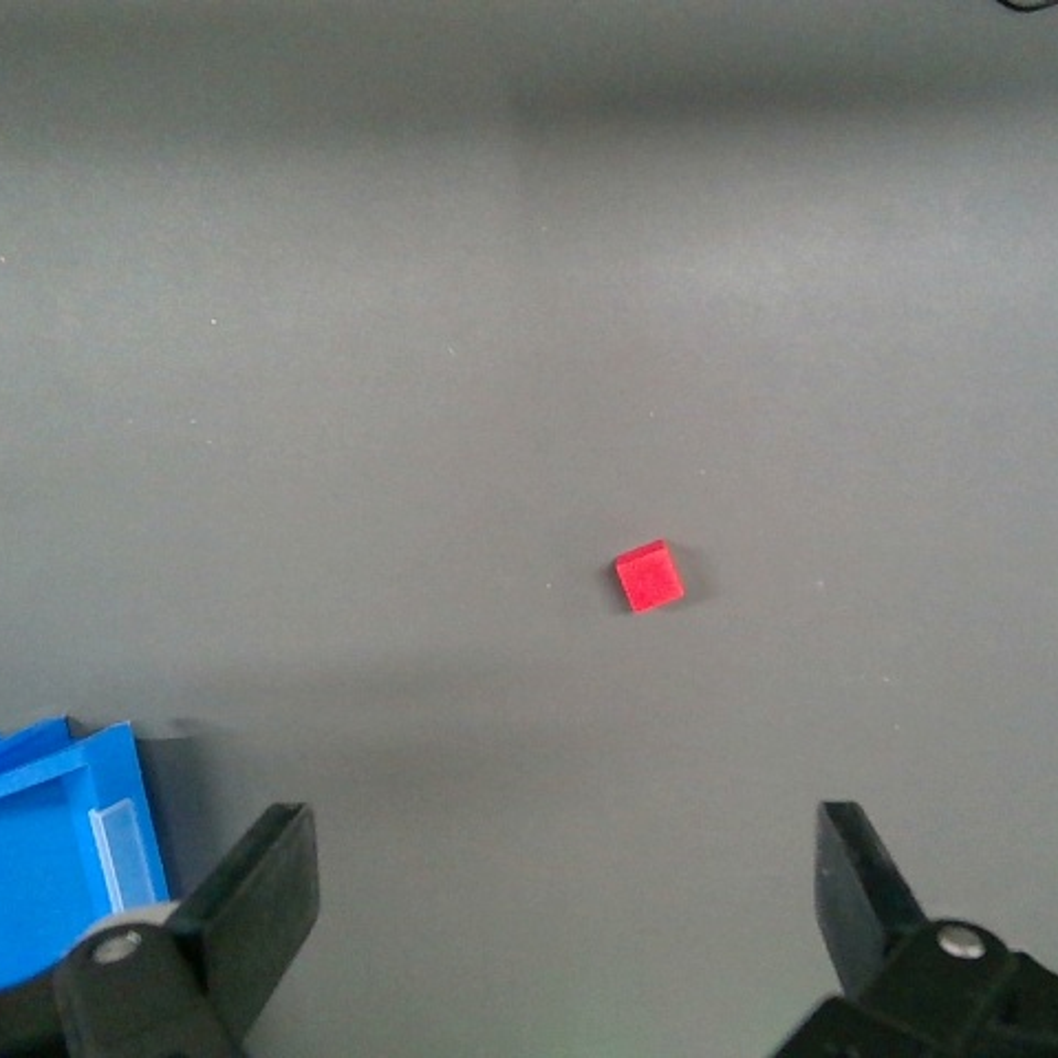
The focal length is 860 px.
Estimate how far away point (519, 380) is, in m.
0.592
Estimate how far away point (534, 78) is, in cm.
56.0
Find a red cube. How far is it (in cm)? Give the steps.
Location: (646, 571)
Opposite edges: (639, 550), (661, 605)
Apparent span = √((661 - 639)² + (605 - 550)²) = 59 px
True span ≈ 4.1 cm
Distance from the camera = focal length × true span / apparent span = 860 × 4.1 / 59 = 59.8 cm
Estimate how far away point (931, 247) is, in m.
0.576
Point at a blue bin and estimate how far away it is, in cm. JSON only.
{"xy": [23, 832], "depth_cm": 61.2}
